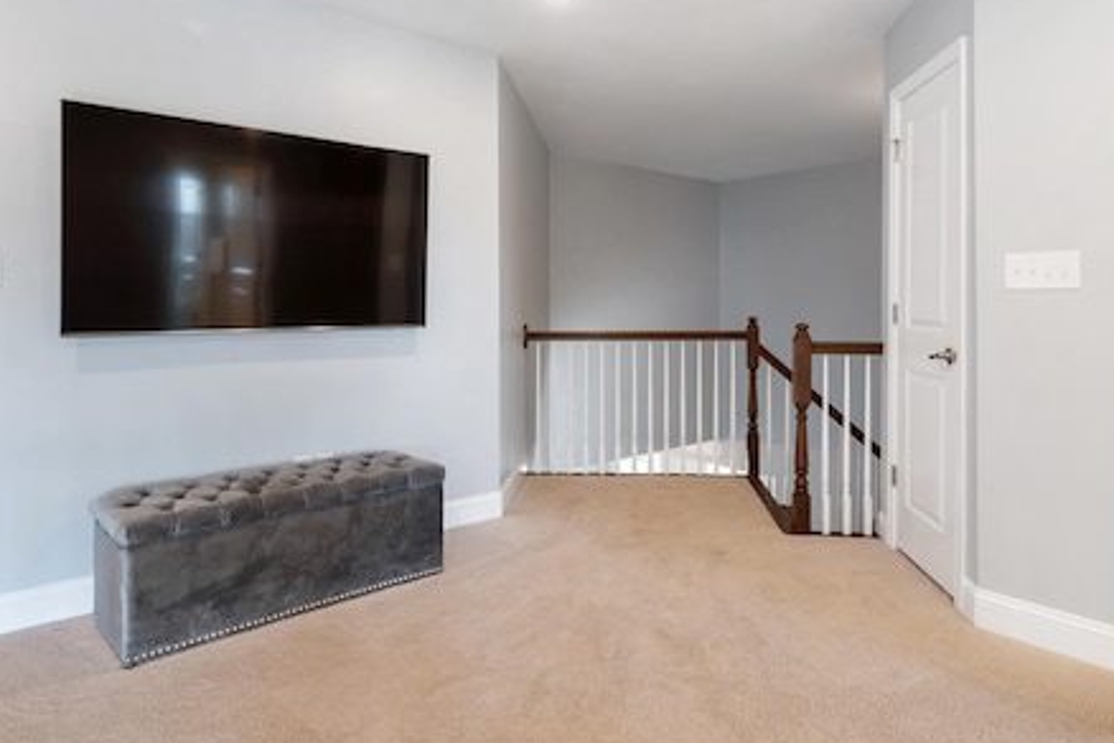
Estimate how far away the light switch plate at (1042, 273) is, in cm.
227.0
